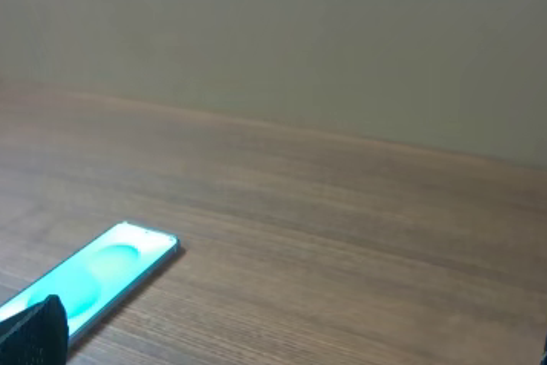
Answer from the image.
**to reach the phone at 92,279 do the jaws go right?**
No

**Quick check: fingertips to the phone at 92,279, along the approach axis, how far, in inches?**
Approximately 9in

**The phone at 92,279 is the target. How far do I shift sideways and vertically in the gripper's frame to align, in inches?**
6in left, then 7in down

